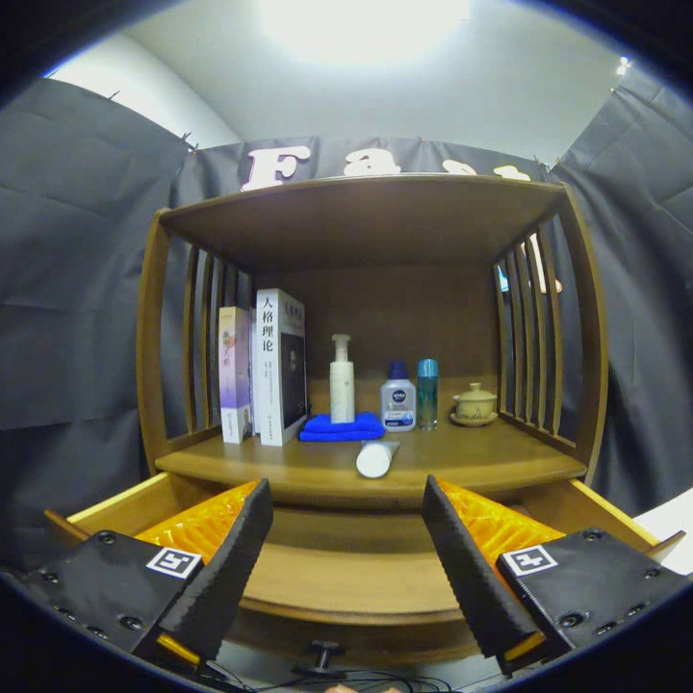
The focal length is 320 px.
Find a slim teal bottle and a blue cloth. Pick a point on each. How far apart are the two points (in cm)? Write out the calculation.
Slim teal bottle: pixel (427, 367), depth ≈ 52.3 cm
Blue cloth: pixel (364, 429), depth ≈ 47.7 cm
Offset across the image ≈ 15.5 cm
Depth offset = 52.3 - 47.7 = 4.6 cm
Distance = √(offset across the image² + depth offset²) = √(15.5² + 4.6²) = 16.2 cm
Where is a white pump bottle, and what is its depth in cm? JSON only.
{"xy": [342, 367], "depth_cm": 53.8}
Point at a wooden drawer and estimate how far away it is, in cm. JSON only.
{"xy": [346, 585], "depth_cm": 22.7}
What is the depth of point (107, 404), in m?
0.677
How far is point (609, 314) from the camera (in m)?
0.841
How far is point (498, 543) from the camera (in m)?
0.081
